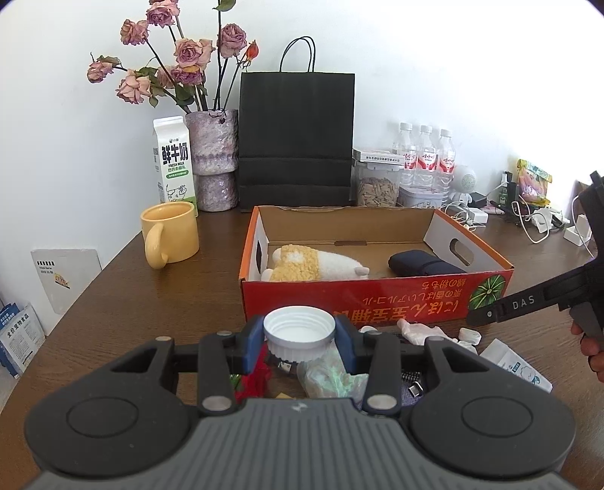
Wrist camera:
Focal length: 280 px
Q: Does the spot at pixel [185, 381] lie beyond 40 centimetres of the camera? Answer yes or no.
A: no
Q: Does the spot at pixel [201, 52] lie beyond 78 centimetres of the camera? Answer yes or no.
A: no
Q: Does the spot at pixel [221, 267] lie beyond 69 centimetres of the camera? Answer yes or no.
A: no
